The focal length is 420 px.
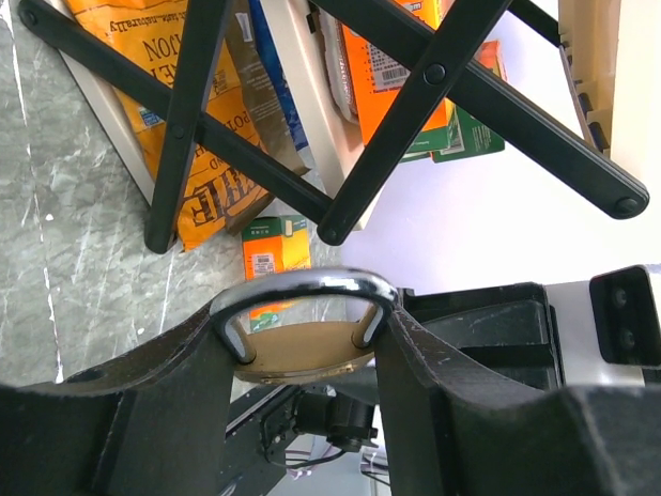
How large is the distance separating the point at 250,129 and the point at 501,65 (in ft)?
0.909

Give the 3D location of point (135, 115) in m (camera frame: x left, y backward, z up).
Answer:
(0.175, -0.372, 0.118)

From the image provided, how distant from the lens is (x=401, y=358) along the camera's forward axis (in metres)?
0.089

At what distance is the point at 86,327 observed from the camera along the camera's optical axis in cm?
37.4

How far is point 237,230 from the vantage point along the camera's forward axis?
516mm

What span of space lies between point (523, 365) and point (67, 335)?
359 mm

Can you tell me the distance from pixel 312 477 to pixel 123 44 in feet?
2.302

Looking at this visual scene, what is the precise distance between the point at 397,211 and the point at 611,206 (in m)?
0.599

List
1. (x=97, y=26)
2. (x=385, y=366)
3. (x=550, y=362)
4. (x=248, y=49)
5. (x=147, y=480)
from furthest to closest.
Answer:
(x=248, y=49) → (x=97, y=26) → (x=550, y=362) → (x=385, y=366) → (x=147, y=480)

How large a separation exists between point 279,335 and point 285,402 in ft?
1.748

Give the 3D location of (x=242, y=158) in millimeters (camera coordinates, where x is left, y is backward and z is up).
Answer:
(72, -343, 73)

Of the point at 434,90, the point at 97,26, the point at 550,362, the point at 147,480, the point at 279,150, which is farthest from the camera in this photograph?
the point at 279,150

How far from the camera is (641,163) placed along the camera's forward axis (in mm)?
262

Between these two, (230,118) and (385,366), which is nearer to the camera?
(385,366)

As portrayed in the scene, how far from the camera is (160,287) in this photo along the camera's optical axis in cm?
45.2

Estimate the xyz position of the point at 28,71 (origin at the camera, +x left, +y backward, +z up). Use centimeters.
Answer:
(24.8, -33.8, 14.5)

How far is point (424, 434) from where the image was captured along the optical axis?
0.218ft

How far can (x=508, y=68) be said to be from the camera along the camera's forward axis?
0.738m

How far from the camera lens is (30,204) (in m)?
0.336

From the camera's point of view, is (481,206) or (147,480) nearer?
(147,480)

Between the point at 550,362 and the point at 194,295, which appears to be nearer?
the point at 550,362

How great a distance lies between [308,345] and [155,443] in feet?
0.274

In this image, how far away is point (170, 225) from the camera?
40.6 cm
